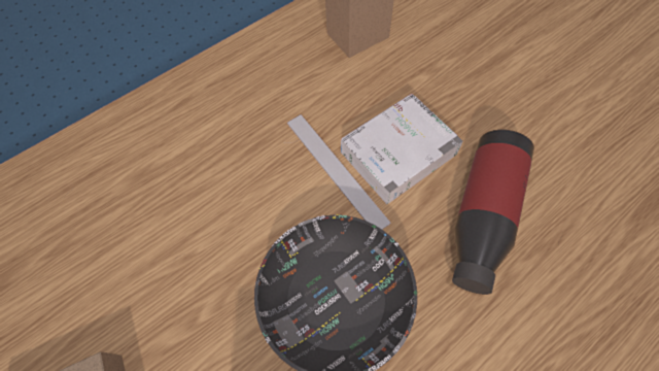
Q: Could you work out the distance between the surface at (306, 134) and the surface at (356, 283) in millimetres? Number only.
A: 156
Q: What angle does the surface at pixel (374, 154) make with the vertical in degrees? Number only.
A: 90
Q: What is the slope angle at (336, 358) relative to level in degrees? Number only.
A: 41
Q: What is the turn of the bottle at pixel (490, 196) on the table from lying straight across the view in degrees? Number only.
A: 68
